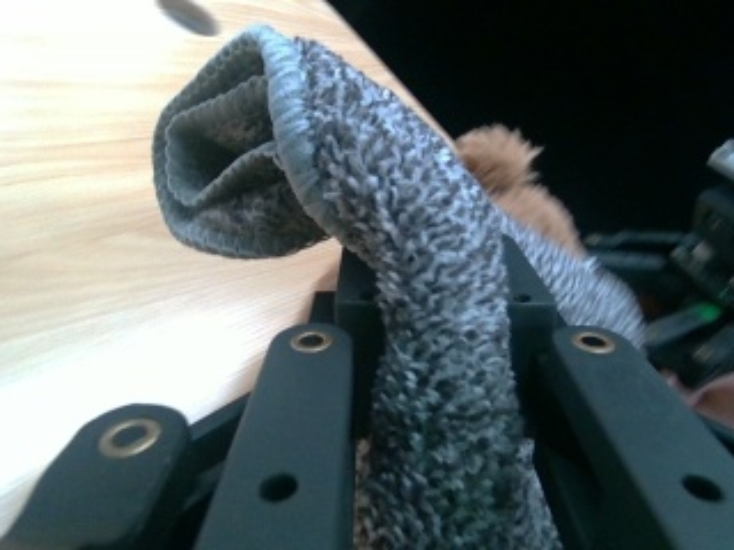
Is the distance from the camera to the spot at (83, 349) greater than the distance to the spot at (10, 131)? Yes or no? No.
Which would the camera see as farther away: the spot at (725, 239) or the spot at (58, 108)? spot at (58, 108)
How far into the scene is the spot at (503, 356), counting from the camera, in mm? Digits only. 78
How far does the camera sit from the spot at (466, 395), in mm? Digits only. 77
